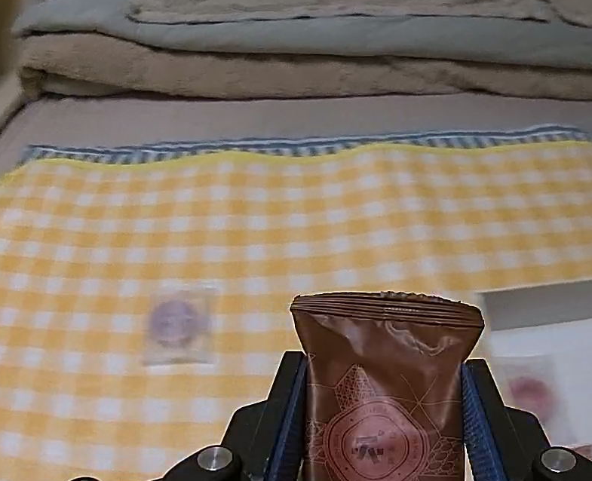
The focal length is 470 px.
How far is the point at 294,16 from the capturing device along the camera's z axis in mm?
670

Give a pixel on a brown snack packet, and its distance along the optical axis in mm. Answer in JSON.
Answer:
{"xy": [382, 433], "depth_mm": 96}

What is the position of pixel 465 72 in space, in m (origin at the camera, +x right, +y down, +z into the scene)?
(0.252, -0.259, 0.670)

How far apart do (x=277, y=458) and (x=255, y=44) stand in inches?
26.16

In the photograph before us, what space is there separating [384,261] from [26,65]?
64.4 centimetres

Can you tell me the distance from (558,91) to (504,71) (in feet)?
0.334

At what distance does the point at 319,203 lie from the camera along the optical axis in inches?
18.39

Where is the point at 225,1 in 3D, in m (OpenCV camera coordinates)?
(-0.120, -0.365, 0.671)

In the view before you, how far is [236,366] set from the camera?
1.101 feet

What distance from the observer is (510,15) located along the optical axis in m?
0.661

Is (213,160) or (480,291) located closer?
(480,291)

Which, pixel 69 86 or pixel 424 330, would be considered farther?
pixel 69 86

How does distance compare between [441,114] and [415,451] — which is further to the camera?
[441,114]

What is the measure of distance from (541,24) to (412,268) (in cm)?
53.9

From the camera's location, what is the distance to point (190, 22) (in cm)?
65.8

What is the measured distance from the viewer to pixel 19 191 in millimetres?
461

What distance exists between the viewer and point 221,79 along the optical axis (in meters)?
0.673

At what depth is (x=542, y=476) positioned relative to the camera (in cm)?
6.5
